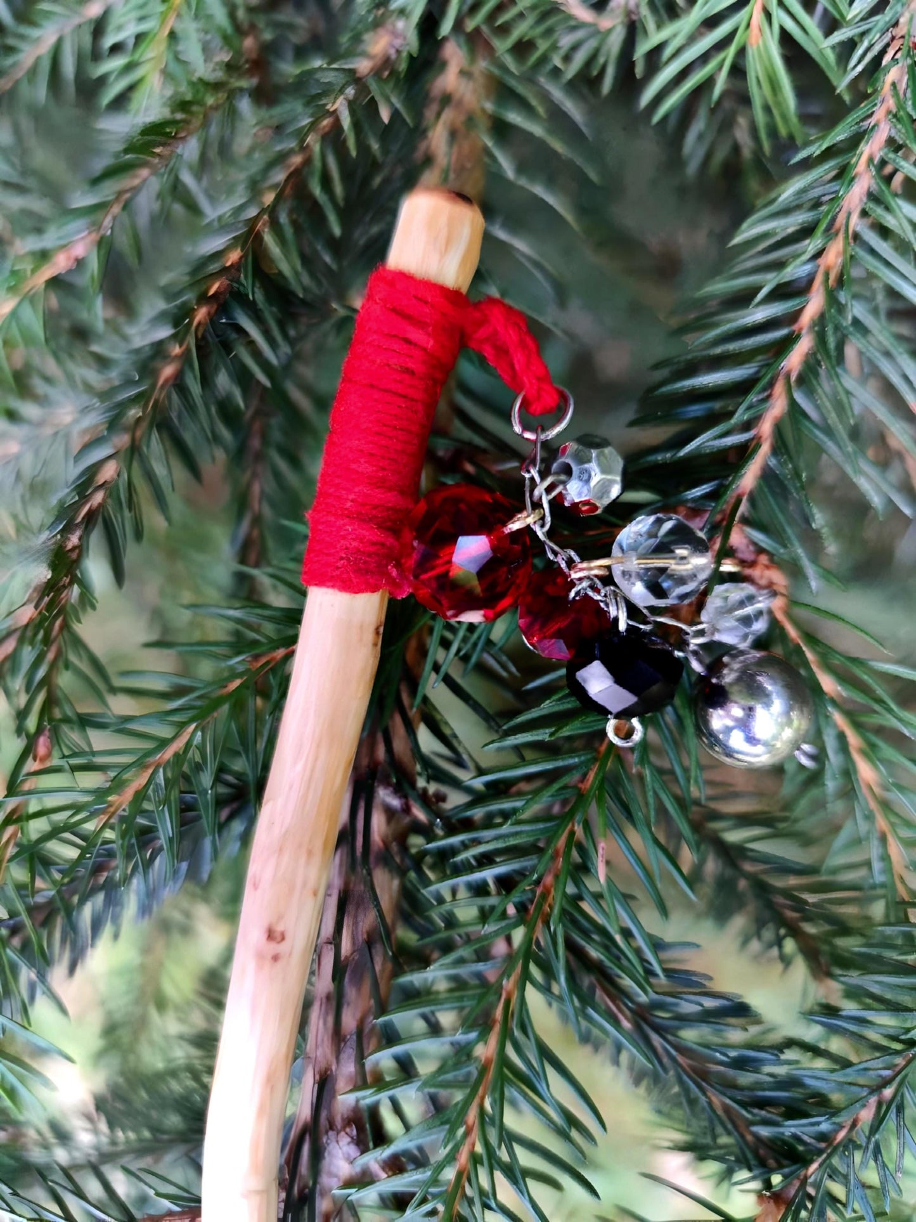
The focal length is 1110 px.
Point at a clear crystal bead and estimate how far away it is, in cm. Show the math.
Location: (661, 560)
Edges: (612, 552), (711, 569)
Span in pixels = √((711 − 612)² + (569 − 552)²) = 100 px
Actual span ≈ 1.0 cm
Depth = focal length × actual span / span in pixels = 1110 × 1.0 / 100 = 11.1 cm
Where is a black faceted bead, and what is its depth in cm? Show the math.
Location: (624, 673)
Edges: (567, 673), (683, 672)
Span in pixels = √((683 − 567)² + (673 − 672)²) = 116 px
Actual span ≈ 1.2 cm
Depth = focal length × actual span / span in pixels = 1110 × 1.2 / 116 = 11.5 cm
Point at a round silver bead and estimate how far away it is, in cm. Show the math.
Location: (752, 709)
Edges: (696, 723), (810, 695)
Span in pixels = √((810 − 696)² + (723 − 695)²) = 117 px
Actual span ≈ 1.2 cm
Depth = focal length × actual span / span in pixels = 1110 × 1.2 / 117 = 11.4 cm
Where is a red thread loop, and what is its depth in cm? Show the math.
Location: (402, 417)
Edges: (319, 583), (463, 295)
Span in pixels = √((463 − 319)² + (583 − 295)²) = 322 px
Actual span ≈ 3.3 cm
Depth = focal length × actual span / span in pixels = 1110 × 3.3 / 322 = 11.4 cm
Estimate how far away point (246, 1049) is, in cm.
11.1
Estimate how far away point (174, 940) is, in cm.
15.6
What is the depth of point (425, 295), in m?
0.113
